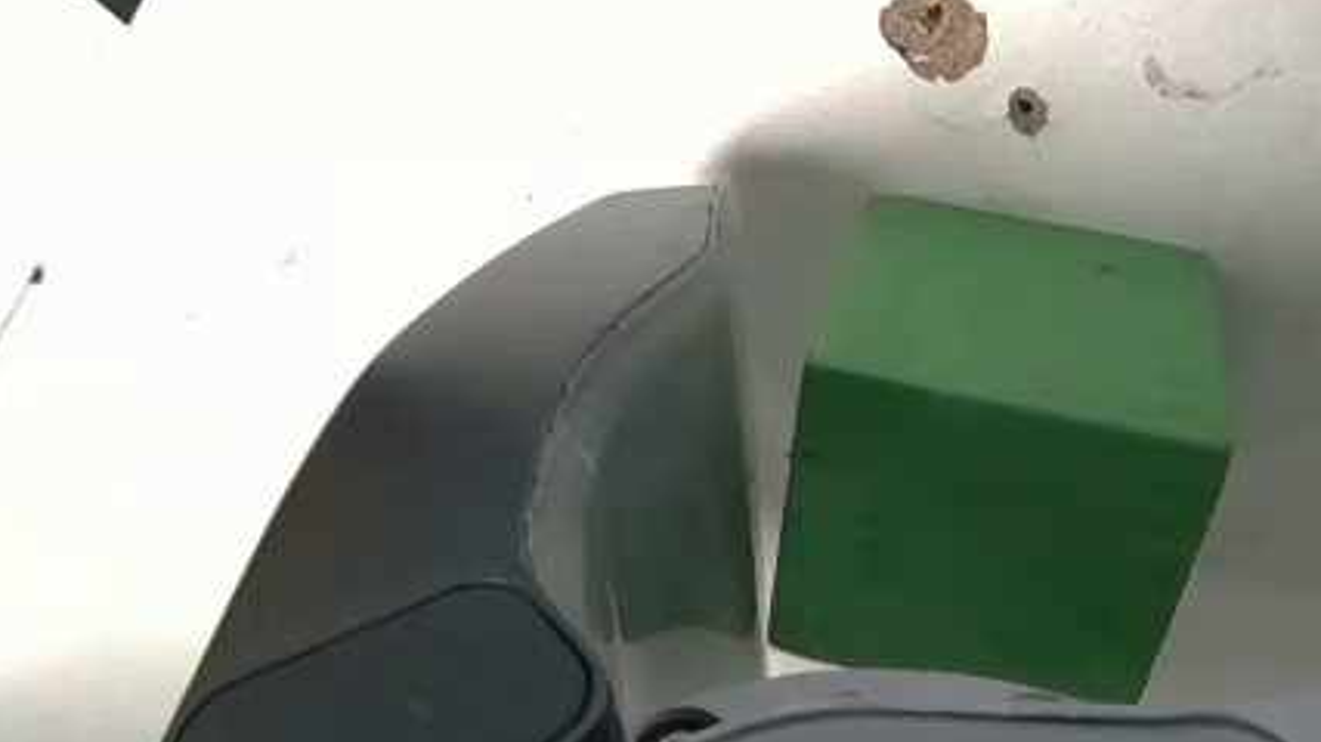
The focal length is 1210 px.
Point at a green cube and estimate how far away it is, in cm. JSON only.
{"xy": [1016, 409], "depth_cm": 11.2}
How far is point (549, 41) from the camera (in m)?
0.149
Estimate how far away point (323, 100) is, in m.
0.162
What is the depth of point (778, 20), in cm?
14.0
